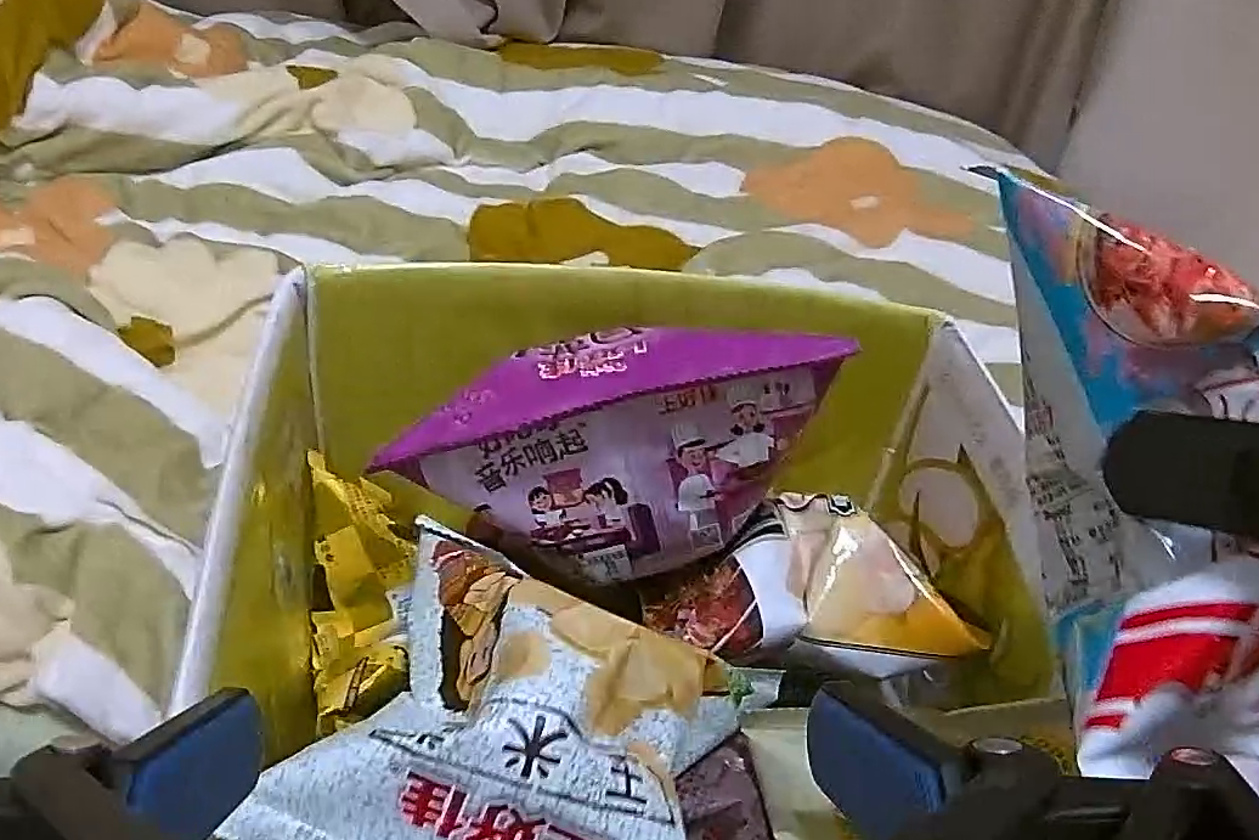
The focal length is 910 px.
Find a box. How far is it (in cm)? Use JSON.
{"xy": [363, 351], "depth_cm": 30.2}
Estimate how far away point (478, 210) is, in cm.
86.6
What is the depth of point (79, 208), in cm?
79.2
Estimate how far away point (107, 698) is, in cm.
49.2
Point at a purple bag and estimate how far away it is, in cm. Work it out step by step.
Position in the image: (626, 450)
Edge pixels: (389, 444), (778, 461)
Size in pixels = sqrt((778 - 389)**2 + (461 - 444)**2) = 389 px
True size ~ 11.6 cm
Depth = focal length * true size / size in pixels = 910 * 11.6 / 389 = 27.1 cm
